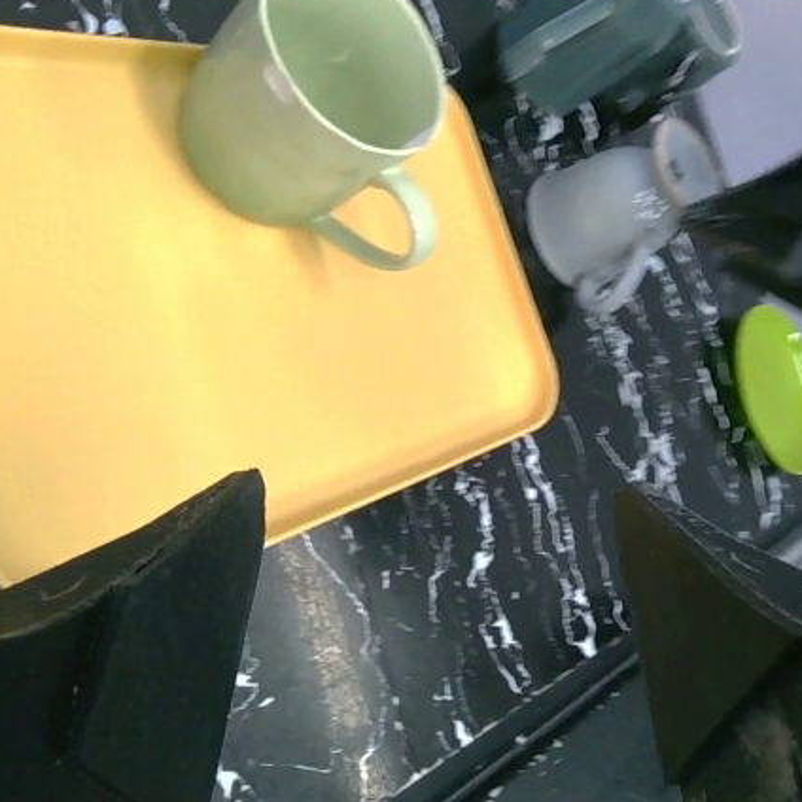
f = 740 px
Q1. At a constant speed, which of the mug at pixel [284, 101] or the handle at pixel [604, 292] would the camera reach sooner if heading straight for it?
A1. the mug

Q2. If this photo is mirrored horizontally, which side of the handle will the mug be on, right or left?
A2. right

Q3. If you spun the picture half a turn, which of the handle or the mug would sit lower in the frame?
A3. the mug

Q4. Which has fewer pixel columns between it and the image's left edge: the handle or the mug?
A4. the mug

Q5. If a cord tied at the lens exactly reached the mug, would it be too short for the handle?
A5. yes

